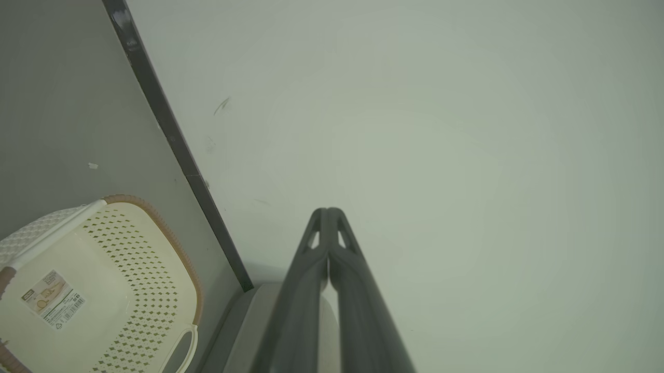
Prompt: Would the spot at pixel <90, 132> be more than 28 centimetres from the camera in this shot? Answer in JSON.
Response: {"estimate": true}

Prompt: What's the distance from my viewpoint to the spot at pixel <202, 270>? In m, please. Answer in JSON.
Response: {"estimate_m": 0.692}

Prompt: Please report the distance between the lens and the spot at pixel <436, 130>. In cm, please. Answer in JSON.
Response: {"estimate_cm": 51.3}

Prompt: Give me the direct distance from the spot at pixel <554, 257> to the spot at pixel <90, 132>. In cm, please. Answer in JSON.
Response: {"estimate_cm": 106.8}

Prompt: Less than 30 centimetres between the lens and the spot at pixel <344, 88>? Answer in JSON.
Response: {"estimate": false}

